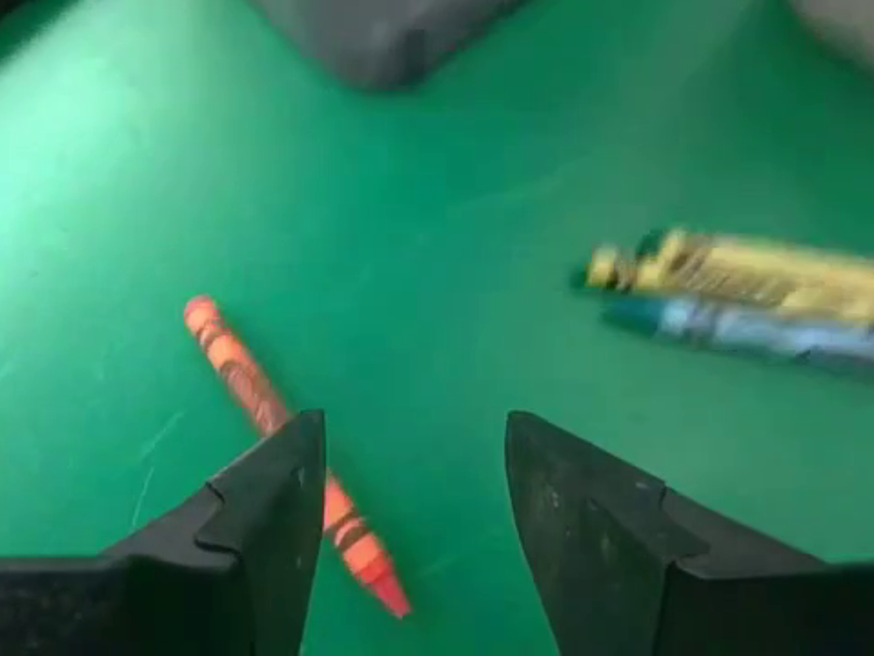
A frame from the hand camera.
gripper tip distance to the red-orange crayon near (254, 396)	2.1 inches
